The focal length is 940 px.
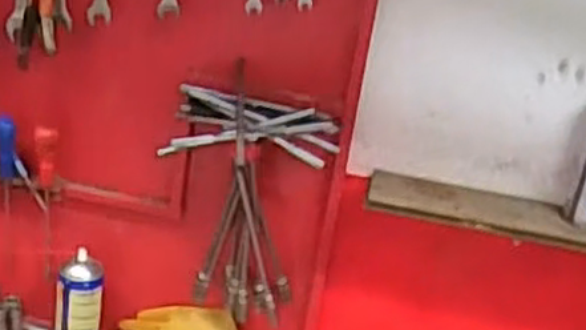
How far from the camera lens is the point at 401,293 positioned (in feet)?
4.284

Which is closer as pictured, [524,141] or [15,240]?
[524,141]

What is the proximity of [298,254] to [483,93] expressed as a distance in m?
0.328

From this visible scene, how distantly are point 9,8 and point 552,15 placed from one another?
657 mm

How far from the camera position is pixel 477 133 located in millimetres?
1182

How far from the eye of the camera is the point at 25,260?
52.84 inches

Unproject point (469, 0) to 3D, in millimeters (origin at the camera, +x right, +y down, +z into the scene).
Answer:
(205, -190, 1119)

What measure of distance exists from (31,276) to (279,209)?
386 mm

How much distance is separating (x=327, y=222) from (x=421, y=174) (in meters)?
0.140

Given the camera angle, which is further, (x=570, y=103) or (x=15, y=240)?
(x=15, y=240)

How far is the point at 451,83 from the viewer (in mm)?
1161

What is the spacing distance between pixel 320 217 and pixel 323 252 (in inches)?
1.88

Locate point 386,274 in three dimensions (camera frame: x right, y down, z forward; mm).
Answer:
(127, 150, 1285)

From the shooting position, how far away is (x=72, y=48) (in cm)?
116.7

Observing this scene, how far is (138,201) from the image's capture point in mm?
1253

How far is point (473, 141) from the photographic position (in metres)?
1.186

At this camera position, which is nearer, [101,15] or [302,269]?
[101,15]

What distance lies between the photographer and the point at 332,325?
1325mm

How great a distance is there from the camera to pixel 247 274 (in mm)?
1237

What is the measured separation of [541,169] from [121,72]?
0.537m

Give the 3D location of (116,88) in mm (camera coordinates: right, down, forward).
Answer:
(-224, -97, 1183)
